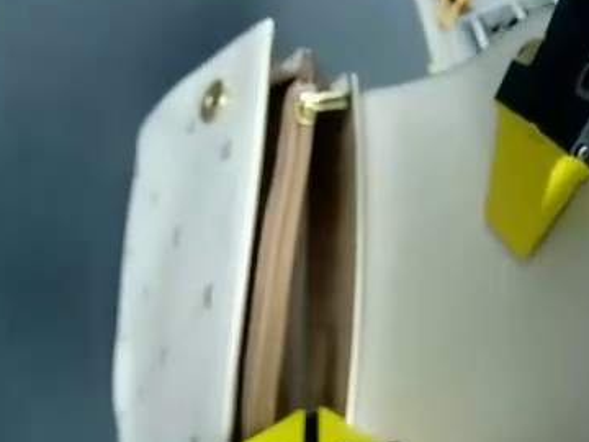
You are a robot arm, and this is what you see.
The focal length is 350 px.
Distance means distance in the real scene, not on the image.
Euclidean the spot at [59, 338]–the spot at [449, 41] - 3082 mm
the spot at [188, 17] vs the spot at [100, 419] depth delta - 85 mm
depth excess of the spot at [449, 41] over the spot at [59, 338] - 2260 mm
more distant: the spot at [314, 22] or the spot at [36, 279] - the spot at [314, 22]
